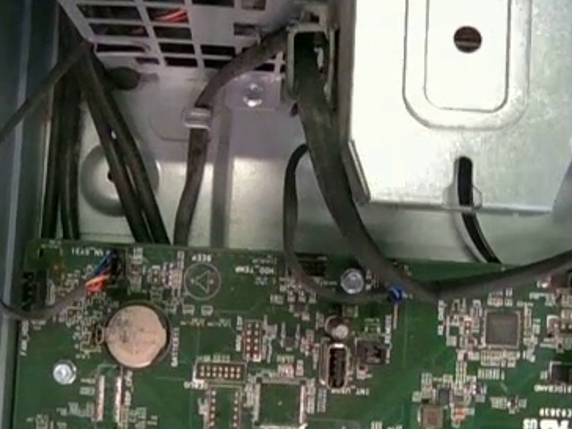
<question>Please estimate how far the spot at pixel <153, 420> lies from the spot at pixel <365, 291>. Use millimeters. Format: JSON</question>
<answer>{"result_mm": 84}</answer>
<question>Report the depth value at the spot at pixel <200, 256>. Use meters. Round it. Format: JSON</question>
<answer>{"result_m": 0.21}</answer>
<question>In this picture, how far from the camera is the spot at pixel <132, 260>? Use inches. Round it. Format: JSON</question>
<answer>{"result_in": 8}</answer>
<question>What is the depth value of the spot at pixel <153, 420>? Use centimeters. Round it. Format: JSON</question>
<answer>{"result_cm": 20}</answer>
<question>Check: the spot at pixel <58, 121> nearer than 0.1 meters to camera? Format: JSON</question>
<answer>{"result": false}</answer>
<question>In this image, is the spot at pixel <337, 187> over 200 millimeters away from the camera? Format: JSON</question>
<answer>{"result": false}</answer>
